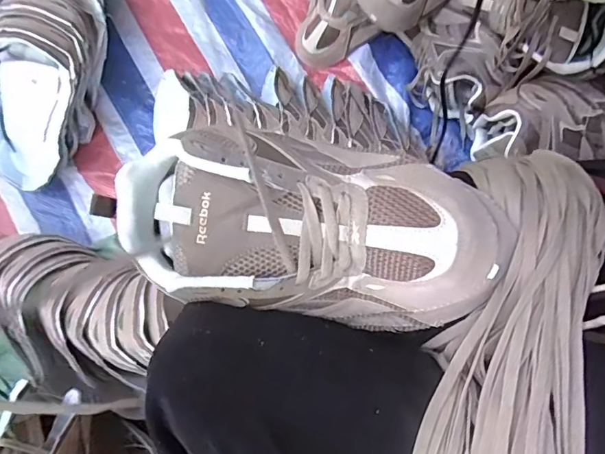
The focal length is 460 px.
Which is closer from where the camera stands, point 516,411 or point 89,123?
point 516,411

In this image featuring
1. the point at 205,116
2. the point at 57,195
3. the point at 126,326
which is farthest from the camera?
the point at 57,195

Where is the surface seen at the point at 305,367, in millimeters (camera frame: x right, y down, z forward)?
(2, 93, 306)

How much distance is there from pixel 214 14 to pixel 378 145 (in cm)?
47.7

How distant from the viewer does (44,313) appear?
646 millimetres

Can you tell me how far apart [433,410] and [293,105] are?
1.740 ft

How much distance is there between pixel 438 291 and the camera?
30.5 cm

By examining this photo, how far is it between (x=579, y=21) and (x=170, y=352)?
609 millimetres

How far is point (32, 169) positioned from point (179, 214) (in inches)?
24.88

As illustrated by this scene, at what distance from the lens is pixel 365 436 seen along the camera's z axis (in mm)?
291

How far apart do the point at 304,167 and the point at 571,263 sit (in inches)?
7.36

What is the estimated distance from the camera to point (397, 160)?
329 mm

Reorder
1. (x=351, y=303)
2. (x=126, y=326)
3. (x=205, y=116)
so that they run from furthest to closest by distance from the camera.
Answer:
(x=205, y=116)
(x=126, y=326)
(x=351, y=303)

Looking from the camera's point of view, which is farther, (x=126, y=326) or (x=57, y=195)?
(x=57, y=195)

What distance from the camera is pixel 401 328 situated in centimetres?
35.9

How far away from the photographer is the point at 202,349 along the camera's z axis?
30.2 cm

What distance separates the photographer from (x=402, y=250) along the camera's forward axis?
297 millimetres

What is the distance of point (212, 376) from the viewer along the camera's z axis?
0.972ft

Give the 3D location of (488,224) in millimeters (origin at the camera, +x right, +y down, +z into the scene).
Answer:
(120, -2, 299)

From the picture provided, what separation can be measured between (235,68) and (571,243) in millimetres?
726

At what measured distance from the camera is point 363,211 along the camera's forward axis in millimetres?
302

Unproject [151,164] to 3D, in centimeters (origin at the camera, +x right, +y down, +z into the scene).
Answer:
(-11.1, -4.6, 34.0)

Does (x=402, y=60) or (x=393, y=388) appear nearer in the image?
(x=393, y=388)
